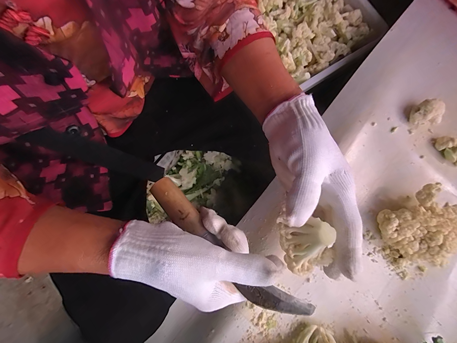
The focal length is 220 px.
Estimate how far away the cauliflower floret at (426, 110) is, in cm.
43.9
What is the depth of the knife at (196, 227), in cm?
22.9
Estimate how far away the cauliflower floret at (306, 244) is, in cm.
21.5
